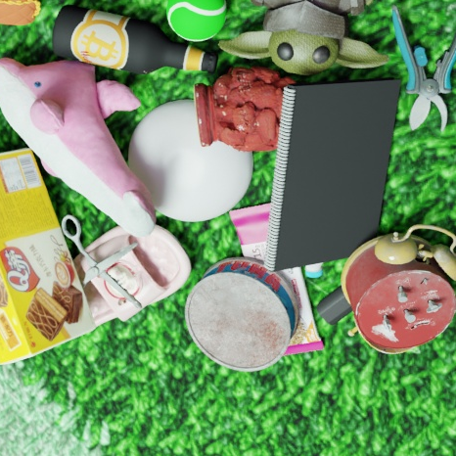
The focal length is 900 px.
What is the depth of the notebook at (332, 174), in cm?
97.6
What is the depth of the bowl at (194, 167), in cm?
103.8
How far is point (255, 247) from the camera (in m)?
1.07
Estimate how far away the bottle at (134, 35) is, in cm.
99.7
